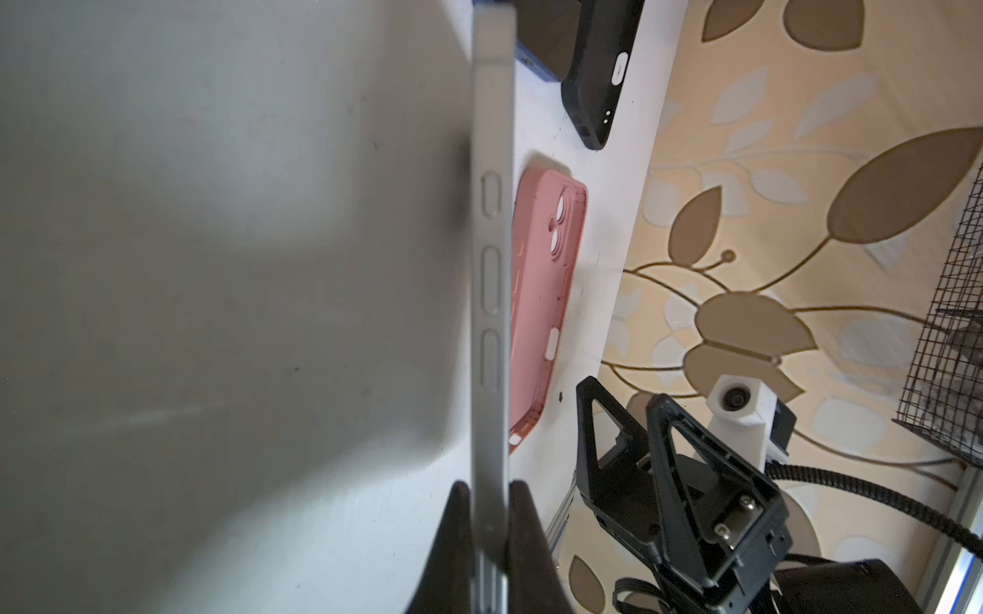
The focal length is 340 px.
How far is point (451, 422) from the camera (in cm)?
14.9
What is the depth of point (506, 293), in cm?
7.2
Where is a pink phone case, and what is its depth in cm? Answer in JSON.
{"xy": [548, 226], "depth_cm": 19.2}
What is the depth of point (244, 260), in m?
0.07
